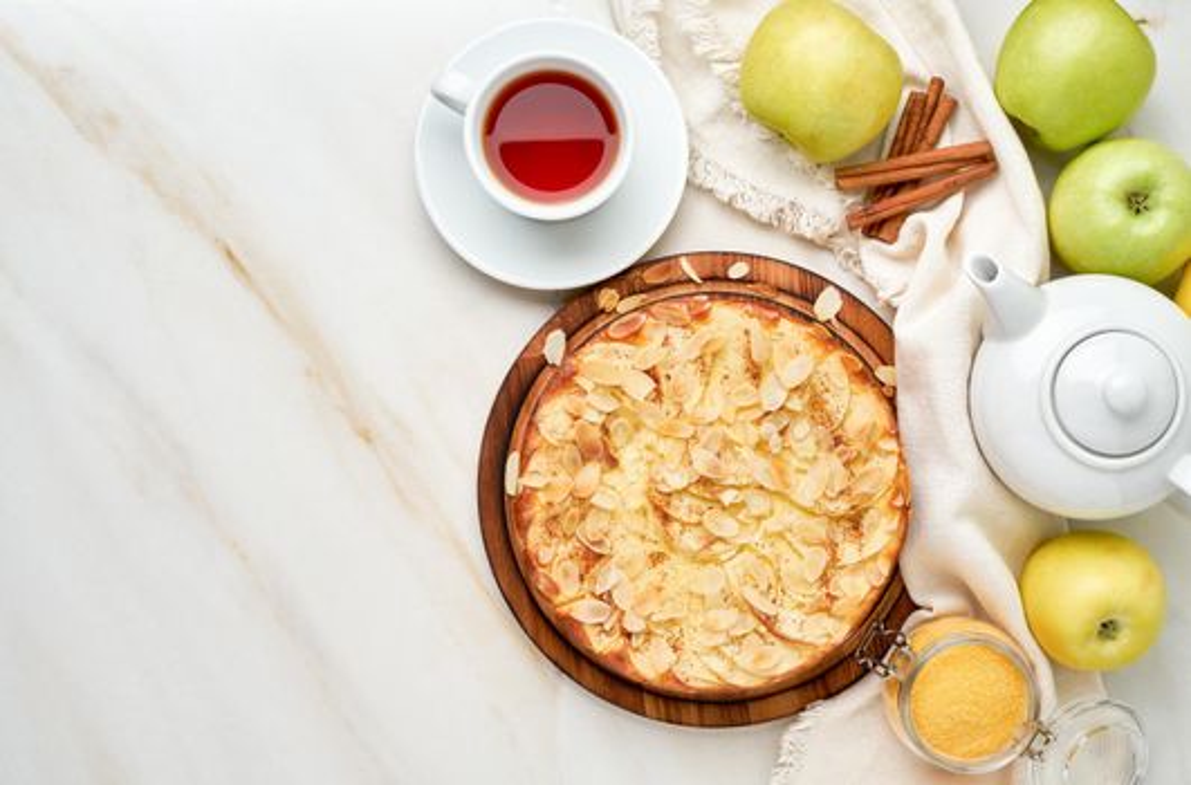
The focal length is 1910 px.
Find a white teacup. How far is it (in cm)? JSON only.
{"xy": [478, 113], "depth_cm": 101.7}
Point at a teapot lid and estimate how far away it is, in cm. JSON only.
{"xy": [1115, 393], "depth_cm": 94.0}
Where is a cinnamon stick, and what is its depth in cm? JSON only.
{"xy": [918, 196], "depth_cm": 106.5}
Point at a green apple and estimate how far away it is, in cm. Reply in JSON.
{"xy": [1093, 599], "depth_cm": 101.6}
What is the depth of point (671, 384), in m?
1.04
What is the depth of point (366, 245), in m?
1.10
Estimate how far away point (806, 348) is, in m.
1.04
